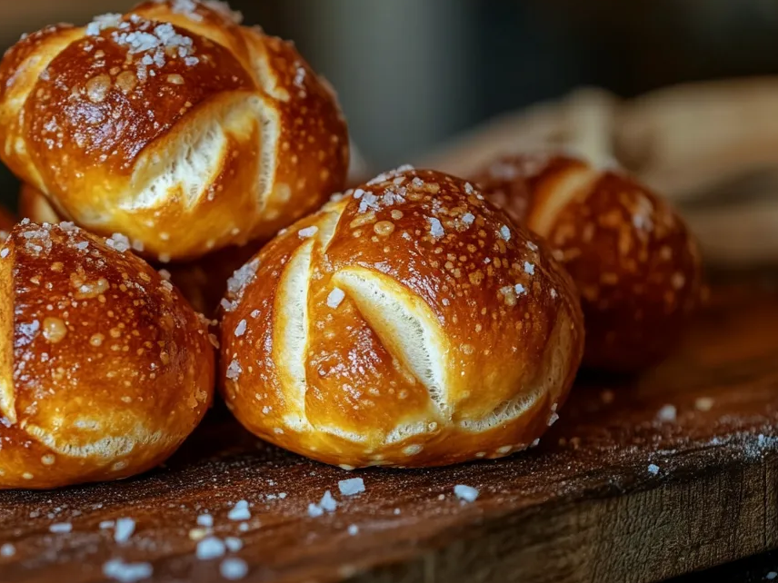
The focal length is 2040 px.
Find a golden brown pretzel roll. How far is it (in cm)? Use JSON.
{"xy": [400, 328], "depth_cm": 41.4}
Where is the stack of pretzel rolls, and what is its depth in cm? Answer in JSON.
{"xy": [189, 245], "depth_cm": 44.0}
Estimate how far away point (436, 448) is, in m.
0.414
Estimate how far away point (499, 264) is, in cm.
41.6
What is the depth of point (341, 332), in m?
0.411
